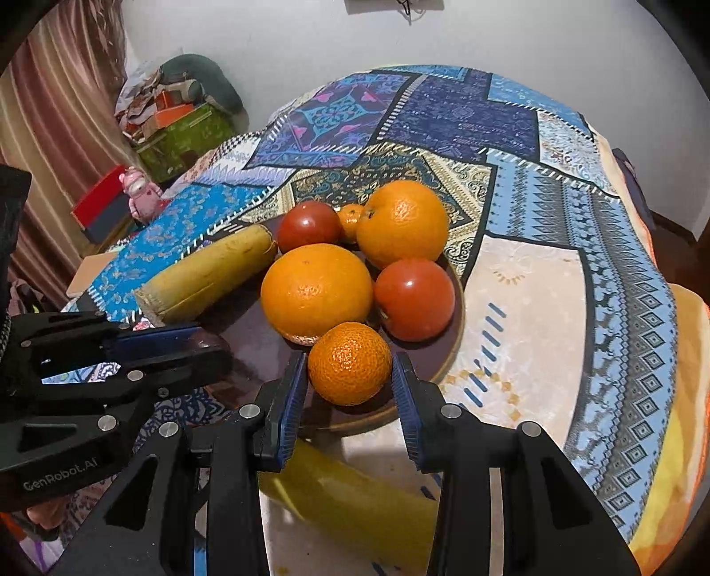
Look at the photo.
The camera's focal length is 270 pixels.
Depth-wise, how much farther is pixel (233, 308) than pixel (151, 293) (centimeters)? Answer: Around 6.1 cm.
How far does the camera sit from pixel (368, 118) (centimeters)? Answer: Around 33.8 cm.
Which is farther away in this picture, pixel (572, 277) or the mandarin at (350, 363)? Answer: Pixel (572, 277).
Say which is nearer to the lens: pixel (270, 74) or pixel (574, 293). Answer: Pixel (574, 293).
